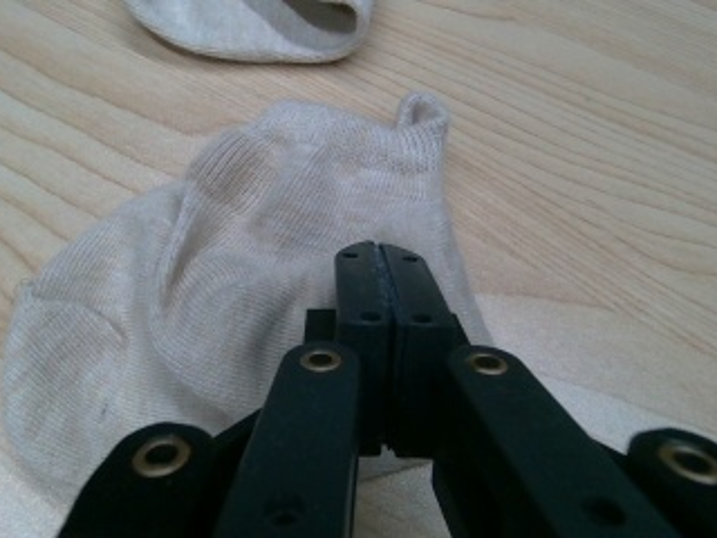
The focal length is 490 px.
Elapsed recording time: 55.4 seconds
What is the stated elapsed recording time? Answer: The stated elapsed recording time is 55.4 seconds.
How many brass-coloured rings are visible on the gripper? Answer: Four rings
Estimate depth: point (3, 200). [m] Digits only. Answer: 0.12
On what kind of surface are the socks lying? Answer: On a wood-grain surface
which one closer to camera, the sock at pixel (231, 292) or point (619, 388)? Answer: sock at pixel (231, 292)
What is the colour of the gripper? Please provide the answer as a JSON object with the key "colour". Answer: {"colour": "black"}
